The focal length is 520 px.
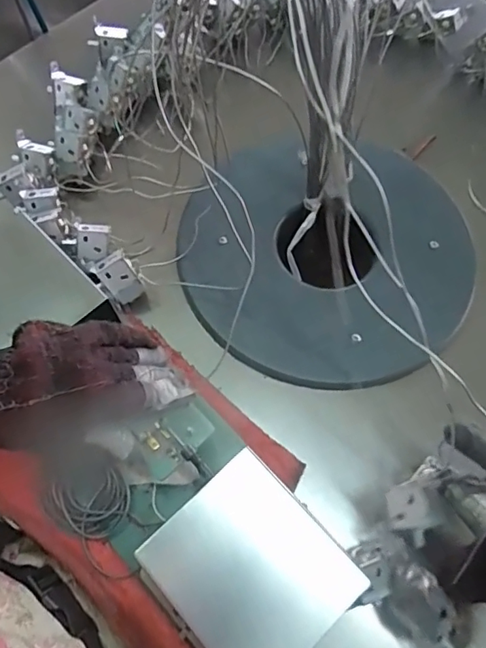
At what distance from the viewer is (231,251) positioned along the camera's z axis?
1.842 feet

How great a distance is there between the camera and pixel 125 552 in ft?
1.362

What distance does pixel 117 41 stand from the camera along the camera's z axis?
2.058 ft

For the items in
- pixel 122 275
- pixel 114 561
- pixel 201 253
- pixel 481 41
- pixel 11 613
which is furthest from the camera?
pixel 481 41

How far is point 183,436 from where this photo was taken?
421 millimetres

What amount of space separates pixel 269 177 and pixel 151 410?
31.8 cm

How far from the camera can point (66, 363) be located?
1.184ft

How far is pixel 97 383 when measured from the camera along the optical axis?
0.359 m

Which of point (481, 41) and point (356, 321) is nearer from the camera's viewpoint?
point (356, 321)

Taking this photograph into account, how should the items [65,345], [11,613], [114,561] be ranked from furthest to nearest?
[114,561] > [65,345] > [11,613]

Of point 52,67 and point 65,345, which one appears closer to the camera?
point 65,345

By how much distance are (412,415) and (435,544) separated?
0.411ft

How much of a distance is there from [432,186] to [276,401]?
0.299 metres

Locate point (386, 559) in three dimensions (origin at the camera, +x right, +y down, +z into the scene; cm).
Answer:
(11.3, 18.5, 40.7)

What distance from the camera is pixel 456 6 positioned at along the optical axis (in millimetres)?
696

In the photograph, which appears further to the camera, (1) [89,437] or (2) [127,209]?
(2) [127,209]

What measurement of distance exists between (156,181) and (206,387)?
233mm

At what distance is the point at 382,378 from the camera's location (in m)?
0.502

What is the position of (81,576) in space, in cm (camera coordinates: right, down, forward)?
(-12.5, 19.5, 39.6)

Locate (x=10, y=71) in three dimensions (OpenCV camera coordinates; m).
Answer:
(-0.307, -0.332, 0.677)

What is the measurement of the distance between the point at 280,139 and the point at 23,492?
1.487ft

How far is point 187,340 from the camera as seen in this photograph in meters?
0.567

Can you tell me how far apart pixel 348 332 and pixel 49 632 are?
35.4cm
